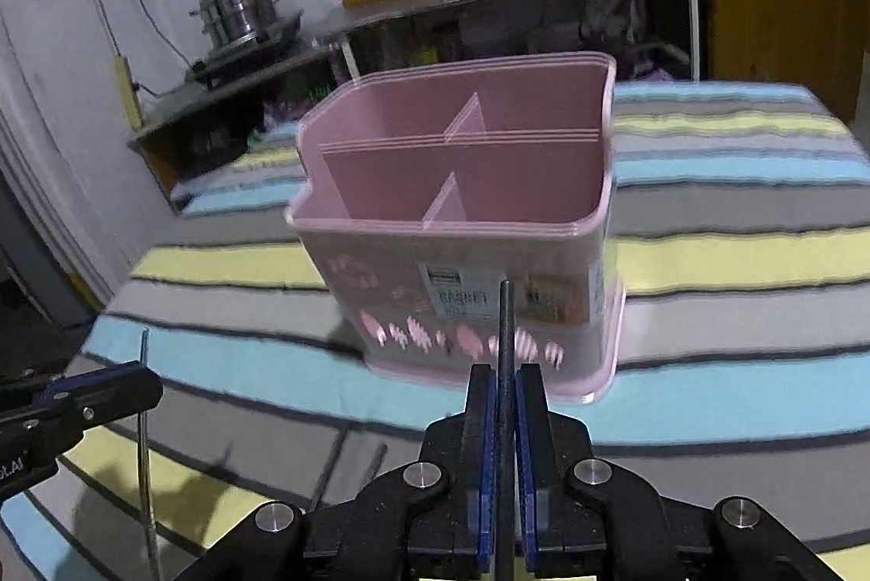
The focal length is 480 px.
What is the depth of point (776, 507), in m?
0.163
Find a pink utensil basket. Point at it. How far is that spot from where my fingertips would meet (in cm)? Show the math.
Where the fingertips would meet: pixel (503, 391), depth ≈ 12.9 cm
Pink utensil basket: pixel (453, 179), depth ≈ 21.6 cm
Ahead = object depth − fingertip depth = 21.6 − 12.9 = 8.7 cm
Right of the fingertips ≈ -2.2 cm
Down from the fingertips ≈ -7.4 cm
Distance = √(ahead² + right² + down²) = √(8.7² + (-2.2)² + (-7.4)²) = 11.6 cm
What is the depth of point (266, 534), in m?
0.059
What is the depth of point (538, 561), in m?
0.064
